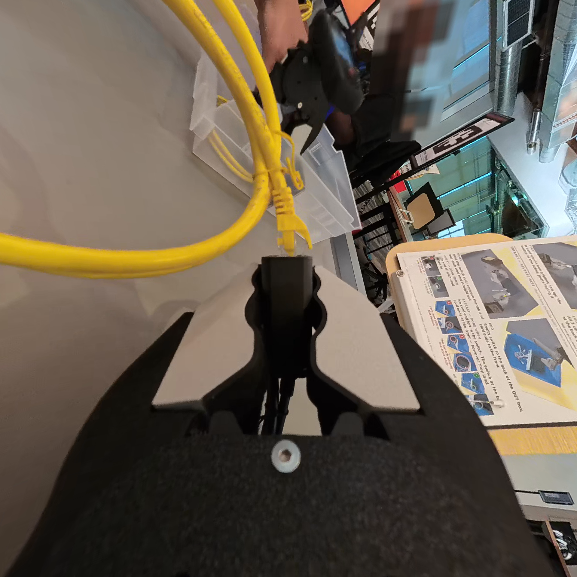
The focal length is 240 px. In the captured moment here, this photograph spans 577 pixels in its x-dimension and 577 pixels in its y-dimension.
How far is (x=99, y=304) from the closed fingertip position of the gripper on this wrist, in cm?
13.6

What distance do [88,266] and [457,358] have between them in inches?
17.46

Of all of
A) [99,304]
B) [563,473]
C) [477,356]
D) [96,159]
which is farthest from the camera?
[563,473]

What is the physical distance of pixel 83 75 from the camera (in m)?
0.214

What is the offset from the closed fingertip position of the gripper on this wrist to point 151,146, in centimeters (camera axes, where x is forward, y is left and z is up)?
(10.5, 14.1, 13.5)

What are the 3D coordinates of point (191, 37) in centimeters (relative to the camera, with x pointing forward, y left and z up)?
(37.9, 15.1, 39.3)

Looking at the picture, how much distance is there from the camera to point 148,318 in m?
0.192

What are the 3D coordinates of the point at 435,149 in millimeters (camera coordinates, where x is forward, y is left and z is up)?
(993, -603, 570)

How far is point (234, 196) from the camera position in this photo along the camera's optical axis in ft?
1.099

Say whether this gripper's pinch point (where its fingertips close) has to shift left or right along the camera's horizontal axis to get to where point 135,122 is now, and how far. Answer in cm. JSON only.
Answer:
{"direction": "left", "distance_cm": 15.4}

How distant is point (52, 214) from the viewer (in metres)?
0.164

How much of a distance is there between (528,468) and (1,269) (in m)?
6.895

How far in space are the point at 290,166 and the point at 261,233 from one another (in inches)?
3.92

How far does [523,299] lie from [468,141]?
0.770 metres

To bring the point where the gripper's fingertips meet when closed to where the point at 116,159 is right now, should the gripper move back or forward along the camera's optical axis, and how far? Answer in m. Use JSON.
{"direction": "forward", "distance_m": 0.071}

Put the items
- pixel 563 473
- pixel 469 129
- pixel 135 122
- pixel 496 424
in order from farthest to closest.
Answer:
pixel 563 473 → pixel 469 129 → pixel 496 424 → pixel 135 122

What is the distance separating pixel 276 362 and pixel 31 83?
0.272 meters

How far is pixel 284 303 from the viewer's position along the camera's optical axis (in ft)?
0.326

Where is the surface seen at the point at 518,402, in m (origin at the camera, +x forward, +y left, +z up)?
(0.332, -0.315, -0.157)

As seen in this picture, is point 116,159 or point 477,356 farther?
point 477,356

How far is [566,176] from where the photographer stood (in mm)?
3760

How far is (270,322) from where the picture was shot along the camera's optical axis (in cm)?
10.1

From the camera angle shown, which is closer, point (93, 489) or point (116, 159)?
point (93, 489)

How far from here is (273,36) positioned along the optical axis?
0.298m

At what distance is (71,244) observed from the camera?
0.548ft

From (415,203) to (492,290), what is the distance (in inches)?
105.82

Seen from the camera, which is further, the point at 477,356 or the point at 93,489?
the point at 477,356
